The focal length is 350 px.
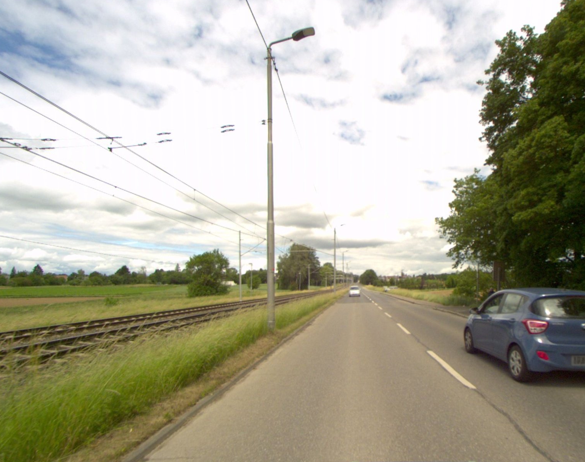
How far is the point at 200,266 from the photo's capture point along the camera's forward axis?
66.9 metres

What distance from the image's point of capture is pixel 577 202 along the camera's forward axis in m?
9.29

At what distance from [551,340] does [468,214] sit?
22.3 m

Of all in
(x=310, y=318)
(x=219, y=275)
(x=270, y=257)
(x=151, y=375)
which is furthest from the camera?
(x=219, y=275)

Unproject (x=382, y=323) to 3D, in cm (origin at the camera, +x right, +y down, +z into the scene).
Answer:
(391, 395, 1433)

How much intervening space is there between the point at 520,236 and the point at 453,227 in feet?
22.5

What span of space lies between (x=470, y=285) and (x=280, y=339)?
27924 mm

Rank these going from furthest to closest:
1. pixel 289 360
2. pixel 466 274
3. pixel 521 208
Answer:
pixel 466 274 > pixel 521 208 > pixel 289 360

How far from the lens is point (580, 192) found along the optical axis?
29.3 ft

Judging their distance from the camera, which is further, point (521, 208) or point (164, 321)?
point (164, 321)

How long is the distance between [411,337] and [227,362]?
570 centimetres

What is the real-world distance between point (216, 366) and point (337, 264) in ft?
119

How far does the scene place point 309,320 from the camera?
16054 mm

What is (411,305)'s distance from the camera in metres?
26.7

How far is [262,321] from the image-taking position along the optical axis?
31.2 ft

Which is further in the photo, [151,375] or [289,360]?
[289,360]

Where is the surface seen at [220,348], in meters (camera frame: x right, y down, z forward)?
(-1.32, 2.24, 6.72)

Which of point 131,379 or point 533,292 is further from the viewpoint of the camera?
point 533,292

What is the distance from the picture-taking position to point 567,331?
143 inches

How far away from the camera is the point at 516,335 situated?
4730 millimetres

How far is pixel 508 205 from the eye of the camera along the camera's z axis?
1306 cm

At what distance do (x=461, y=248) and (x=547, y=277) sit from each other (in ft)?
17.3

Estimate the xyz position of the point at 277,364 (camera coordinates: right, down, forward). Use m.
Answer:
(-0.33, 3.00, 7.75)
